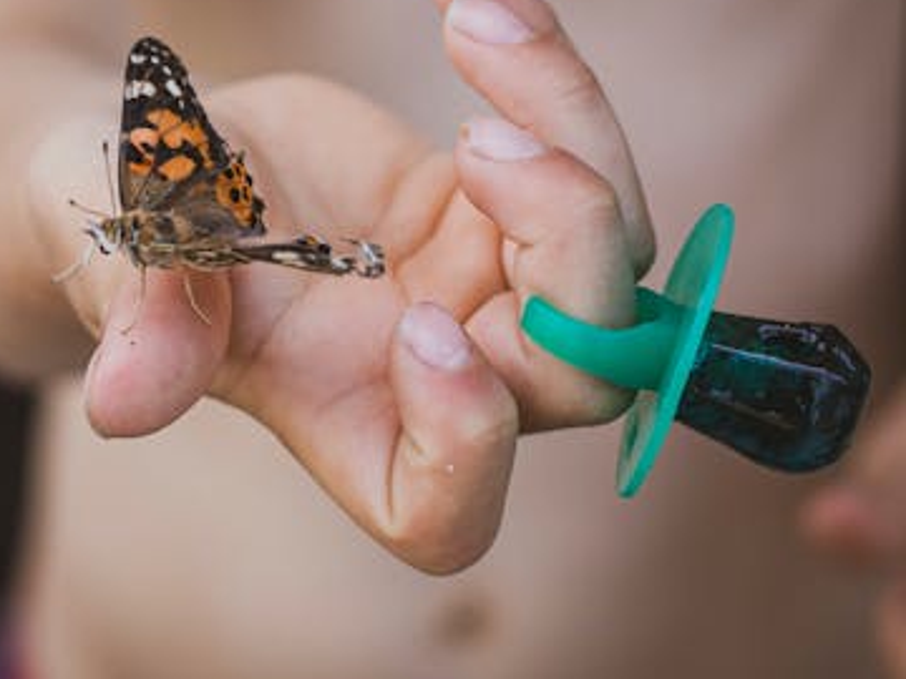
est. distance the butterfly located at (192, 189) to the spot at (323, 137) (centimeters)	2.5
est. distance the teal ring pop located at (715, 368) to the spot at (235, 121) (centimeters)	8.4
est. distance the spot at (343, 441) to the spot at (200, 174) (centimeters)	4.7
the butterfly located at (192, 189) distance to camera (centimeters)	36.8
the teal ring pop camera depth (centimeters)	35.0
camera depth of the spot at (323, 137) (centimeters)	37.9
